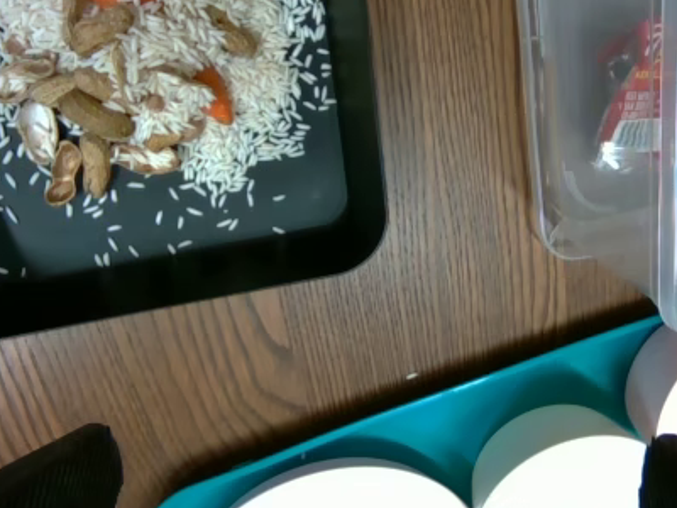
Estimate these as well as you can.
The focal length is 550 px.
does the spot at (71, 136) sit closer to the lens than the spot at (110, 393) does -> yep
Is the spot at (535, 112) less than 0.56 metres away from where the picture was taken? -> yep
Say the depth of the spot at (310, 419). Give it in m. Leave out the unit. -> 0.309
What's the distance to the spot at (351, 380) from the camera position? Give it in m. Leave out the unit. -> 0.306
